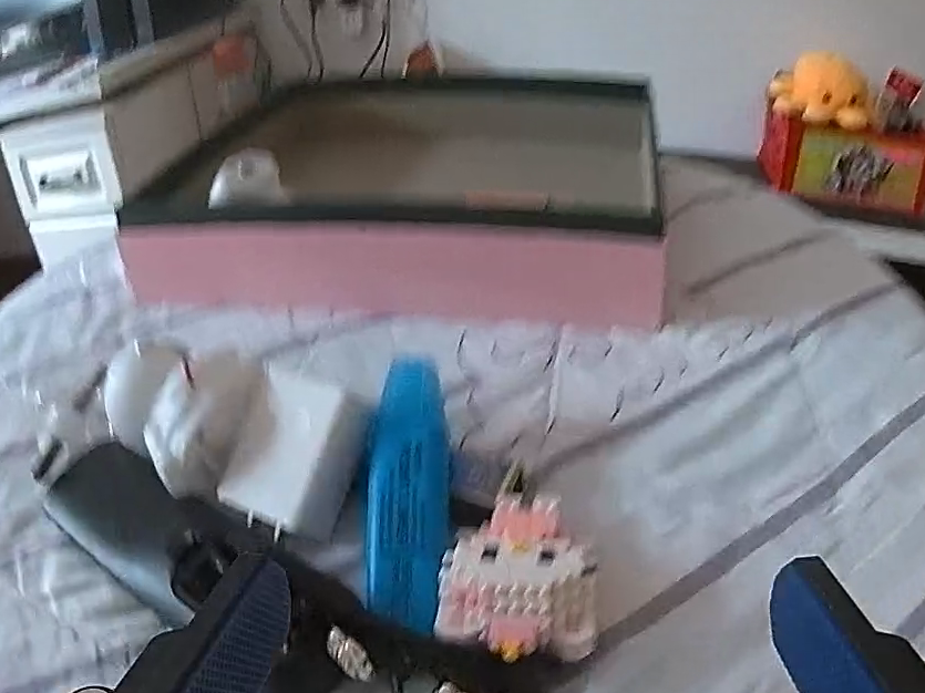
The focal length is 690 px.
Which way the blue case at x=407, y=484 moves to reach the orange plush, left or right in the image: right.
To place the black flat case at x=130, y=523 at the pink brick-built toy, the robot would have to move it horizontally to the right in the image.
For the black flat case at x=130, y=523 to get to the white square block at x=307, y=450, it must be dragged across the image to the right.
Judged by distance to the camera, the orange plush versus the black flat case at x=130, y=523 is farther.
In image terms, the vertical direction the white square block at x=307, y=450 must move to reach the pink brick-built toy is down.
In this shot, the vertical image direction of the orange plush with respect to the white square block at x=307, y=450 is up.
